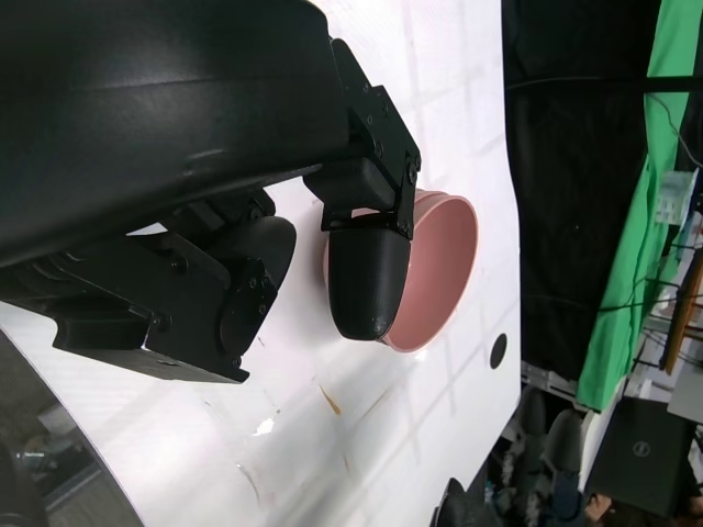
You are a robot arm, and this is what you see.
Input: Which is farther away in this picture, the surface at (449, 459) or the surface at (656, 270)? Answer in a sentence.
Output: The surface at (656, 270) is further away.
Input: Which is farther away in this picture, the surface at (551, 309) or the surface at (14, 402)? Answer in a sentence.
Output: The surface at (551, 309) is further away.
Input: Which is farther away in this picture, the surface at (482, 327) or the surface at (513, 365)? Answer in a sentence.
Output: The surface at (513, 365) is further away.
